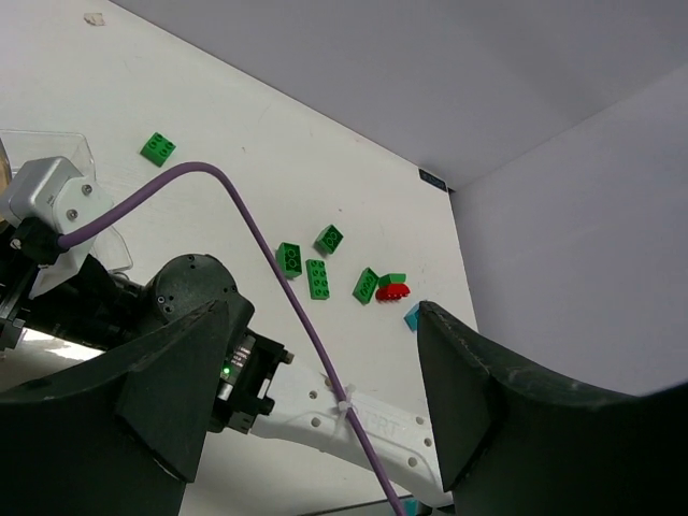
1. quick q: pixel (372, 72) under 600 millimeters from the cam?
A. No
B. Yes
A.
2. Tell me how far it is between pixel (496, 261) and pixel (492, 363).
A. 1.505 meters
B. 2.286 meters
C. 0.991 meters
C.
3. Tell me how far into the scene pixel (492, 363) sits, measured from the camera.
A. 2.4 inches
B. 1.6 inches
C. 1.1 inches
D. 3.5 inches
D.
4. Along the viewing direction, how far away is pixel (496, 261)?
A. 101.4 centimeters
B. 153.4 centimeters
A.
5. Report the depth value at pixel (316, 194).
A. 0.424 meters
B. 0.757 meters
B.
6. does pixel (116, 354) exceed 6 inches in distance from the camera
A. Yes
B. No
B.
